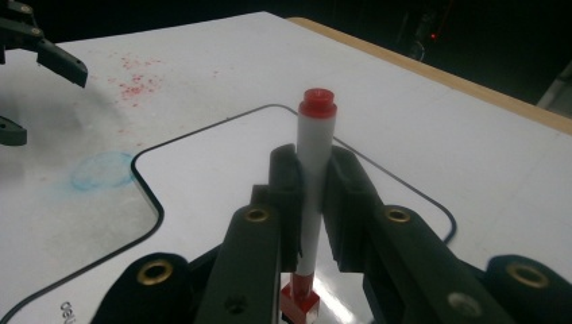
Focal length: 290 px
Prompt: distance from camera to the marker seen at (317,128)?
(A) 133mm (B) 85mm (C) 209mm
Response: (B) 85mm

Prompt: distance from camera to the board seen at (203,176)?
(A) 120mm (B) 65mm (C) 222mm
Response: (C) 222mm

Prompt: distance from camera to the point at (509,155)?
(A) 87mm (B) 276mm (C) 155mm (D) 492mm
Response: (B) 276mm

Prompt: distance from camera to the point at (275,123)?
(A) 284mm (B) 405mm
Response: (A) 284mm

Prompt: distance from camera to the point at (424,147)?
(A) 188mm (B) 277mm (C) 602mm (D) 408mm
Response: (B) 277mm

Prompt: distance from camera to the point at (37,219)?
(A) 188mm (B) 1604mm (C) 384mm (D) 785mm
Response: (A) 188mm

